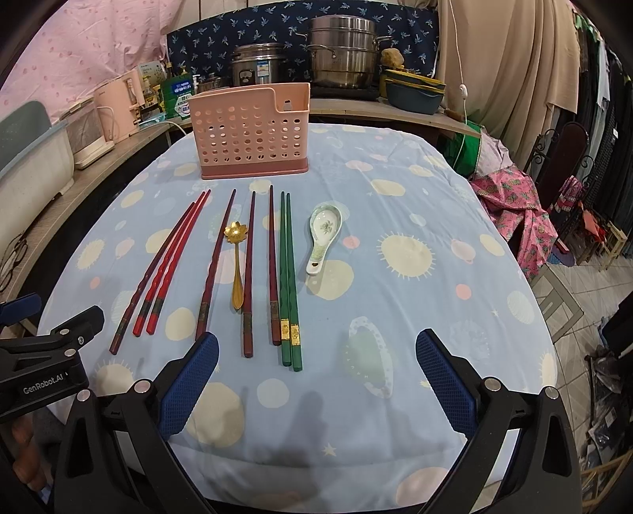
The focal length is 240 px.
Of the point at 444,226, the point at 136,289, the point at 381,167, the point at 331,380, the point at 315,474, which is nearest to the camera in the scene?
the point at 315,474

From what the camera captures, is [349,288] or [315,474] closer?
[315,474]

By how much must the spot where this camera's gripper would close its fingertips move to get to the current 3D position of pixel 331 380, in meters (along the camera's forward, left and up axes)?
(0.043, -0.009, -0.051)

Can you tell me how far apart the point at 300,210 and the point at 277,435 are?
9.99 inches

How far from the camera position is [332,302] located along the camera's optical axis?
220 millimetres

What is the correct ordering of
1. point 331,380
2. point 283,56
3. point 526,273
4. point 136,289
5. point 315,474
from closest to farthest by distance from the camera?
point 315,474
point 331,380
point 136,289
point 526,273
point 283,56

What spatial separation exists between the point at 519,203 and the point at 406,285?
825 mm

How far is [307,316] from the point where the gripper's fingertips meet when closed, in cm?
8.2

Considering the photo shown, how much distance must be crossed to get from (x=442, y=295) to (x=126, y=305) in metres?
0.338

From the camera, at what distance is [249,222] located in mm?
293

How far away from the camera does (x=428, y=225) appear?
29.7 cm

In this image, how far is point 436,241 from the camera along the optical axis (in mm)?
278

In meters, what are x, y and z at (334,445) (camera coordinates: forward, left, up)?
(0.139, -0.011, -0.126)

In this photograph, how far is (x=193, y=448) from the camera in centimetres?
12.6

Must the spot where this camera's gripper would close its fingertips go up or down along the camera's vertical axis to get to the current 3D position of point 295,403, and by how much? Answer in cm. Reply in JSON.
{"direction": "down", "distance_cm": 6.5}

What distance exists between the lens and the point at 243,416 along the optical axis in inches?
5.90

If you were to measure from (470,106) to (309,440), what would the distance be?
1448mm

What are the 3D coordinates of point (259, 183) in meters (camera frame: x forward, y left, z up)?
(0.353, 0.090, 0.126)

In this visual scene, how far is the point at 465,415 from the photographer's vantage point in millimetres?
60

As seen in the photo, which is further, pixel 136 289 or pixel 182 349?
pixel 136 289

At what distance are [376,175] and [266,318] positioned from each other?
296 mm

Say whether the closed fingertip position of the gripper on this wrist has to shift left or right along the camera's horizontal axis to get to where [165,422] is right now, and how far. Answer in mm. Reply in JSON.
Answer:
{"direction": "left", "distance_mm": 51}

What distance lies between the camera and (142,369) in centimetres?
16.3

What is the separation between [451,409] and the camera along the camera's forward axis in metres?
0.070

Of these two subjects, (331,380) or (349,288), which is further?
(349,288)

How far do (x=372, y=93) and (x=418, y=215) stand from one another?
75.0 centimetres

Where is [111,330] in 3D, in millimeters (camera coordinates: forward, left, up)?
(182, 217, -68)
